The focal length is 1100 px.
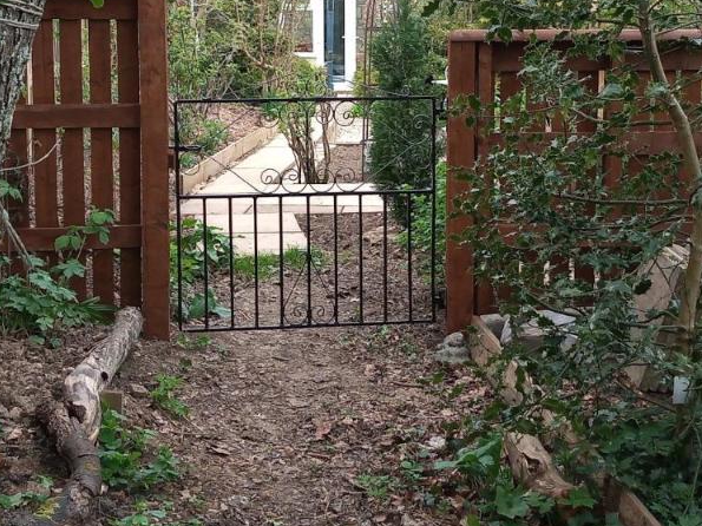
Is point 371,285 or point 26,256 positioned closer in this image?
point 26,256

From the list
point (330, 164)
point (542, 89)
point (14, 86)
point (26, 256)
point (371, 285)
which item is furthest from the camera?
point (330, 164)

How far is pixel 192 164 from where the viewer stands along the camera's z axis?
407 inches

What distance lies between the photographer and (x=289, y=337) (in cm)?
615

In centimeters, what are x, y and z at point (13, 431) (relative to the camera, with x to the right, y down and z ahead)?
(-116, 57, 394)

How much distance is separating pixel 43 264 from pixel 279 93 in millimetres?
7578

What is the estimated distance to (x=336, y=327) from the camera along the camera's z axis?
6.19 meters

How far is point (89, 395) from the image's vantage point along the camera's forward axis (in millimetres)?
4129

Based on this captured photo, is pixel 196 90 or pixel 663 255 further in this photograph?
pixel 196 90

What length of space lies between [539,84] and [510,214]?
58cm

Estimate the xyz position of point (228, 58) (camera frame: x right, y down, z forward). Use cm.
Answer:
(-142, -238, 1272)

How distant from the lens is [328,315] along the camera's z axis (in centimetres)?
661

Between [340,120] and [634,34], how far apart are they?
29.5ft

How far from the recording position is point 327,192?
5735 millimetres

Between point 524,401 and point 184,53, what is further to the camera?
point 184,53

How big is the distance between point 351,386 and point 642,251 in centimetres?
219

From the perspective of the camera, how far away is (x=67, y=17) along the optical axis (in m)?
5.22

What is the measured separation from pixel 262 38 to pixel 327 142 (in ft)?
12.5

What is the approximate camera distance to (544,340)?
3.69 metres

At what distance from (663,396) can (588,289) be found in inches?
44.4

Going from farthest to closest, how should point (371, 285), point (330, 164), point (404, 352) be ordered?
point (330, 164), point (371, 285), point (404, 352)

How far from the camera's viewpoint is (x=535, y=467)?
3972 mm

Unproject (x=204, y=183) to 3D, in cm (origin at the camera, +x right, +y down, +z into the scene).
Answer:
(-133, -73, 1012)
